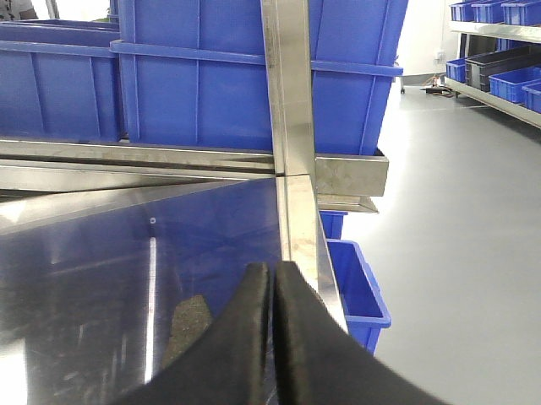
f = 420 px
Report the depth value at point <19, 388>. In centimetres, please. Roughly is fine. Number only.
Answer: 30
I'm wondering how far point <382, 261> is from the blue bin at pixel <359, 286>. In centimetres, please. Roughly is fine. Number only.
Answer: 64
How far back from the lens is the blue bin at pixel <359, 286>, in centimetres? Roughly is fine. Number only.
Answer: 129
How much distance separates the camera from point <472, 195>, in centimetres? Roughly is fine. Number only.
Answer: 250
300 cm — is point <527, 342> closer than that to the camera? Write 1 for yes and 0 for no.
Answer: 1
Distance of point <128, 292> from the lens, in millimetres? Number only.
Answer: 407
